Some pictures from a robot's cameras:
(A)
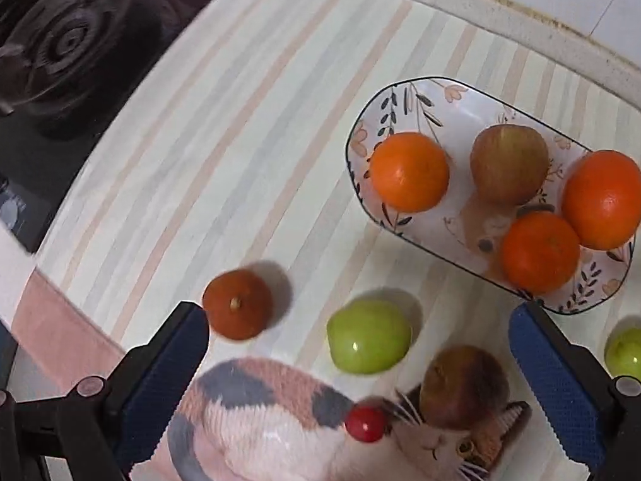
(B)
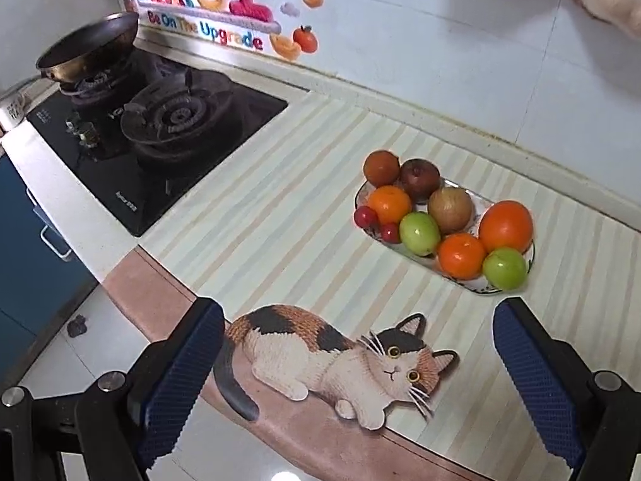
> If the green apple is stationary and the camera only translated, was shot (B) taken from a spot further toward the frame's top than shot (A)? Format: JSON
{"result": "no"}
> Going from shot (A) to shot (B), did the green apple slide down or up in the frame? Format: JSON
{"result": "up"}
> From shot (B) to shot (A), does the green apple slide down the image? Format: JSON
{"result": "yes"}
